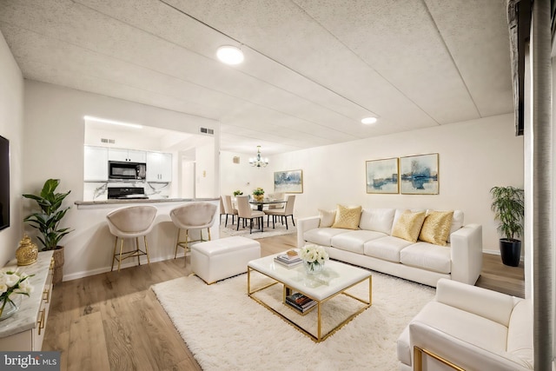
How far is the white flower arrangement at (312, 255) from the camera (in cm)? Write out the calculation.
Edge pixels: (299, 254), (328, 254)
True size ≈ 28.0 cm
Apparent size = 328 − 299 = 29 px
Focal length ≈ 230 px
Distance = focal length × true size ÷ apparent size = 230 × 28.0 ÷ 29 = 222.1 cm
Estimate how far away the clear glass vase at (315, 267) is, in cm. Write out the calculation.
Edge pixels: (303, 265), (324, 265)
True size ≈ 19.8 cm
Apparent size = 324 − 303 = 21 px
Distance = focal length × true size ÷ apparent size = 230 × 19.8 ÷ 21 = 216.9 cm
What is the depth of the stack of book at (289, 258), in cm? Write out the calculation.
Edge pixels: (273, 259), (302, 260)
True size ≈ 32.3 cm
Apparent size = √((302 − 273)² + (260 − 259)²) = 29 px
Distance = focal length × true size ÷ apparent size = 230 × 32.3 ÷ 29 = 256.2 cm
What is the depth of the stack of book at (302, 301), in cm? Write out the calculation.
Edge pixels: (288, 295), (310, 309)
True size ≈ 25.9 cm
Apparent size = √((310 − 288)² + (309 − 295)²) = 26 px
Distance = focal length × true size ÷ apparent size = 230 × 25.9 ÷ 26 = 229.1 cm
